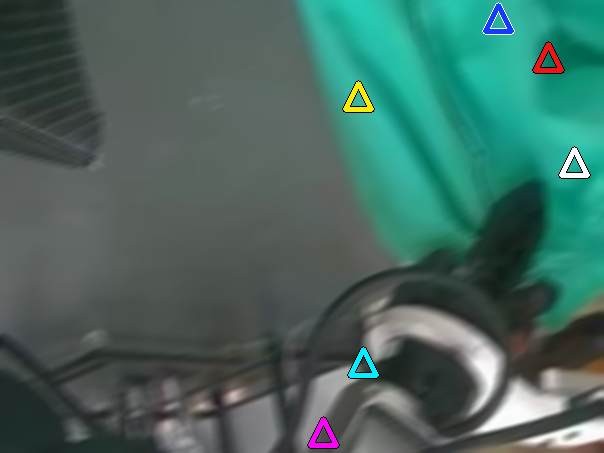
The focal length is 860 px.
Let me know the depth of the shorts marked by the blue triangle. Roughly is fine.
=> About 380 mm from the camera.
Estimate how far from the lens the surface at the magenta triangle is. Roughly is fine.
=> About 344 mm from the camera.
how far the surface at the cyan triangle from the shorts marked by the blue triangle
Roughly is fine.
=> That's roughly 168 mm.
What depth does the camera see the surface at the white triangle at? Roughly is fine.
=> I'd say 378 mm.
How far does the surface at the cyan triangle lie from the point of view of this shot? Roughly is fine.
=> The surface at the cyan triangle sits about 393 mm away.
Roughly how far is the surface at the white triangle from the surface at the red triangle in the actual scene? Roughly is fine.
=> My estimate is 49 mm.
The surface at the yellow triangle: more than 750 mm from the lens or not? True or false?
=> false
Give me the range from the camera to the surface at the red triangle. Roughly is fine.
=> Around 378 mm.
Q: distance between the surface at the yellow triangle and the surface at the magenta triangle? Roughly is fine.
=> That's roughly 153 mm.
